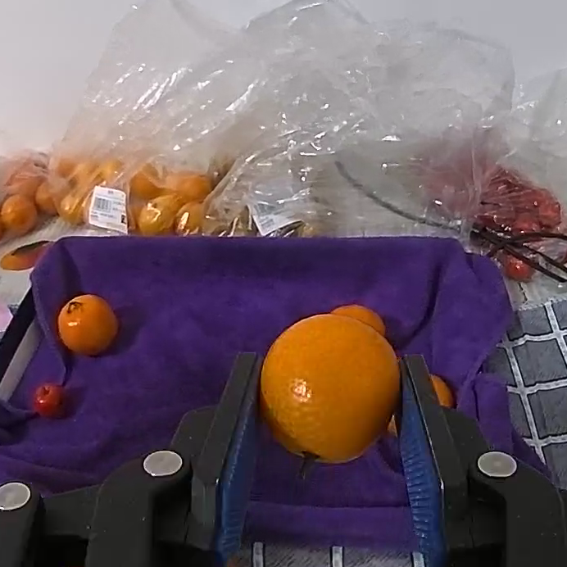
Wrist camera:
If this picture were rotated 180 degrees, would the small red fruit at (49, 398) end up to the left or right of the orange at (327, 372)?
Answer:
right
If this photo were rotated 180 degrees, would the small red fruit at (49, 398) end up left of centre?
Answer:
no
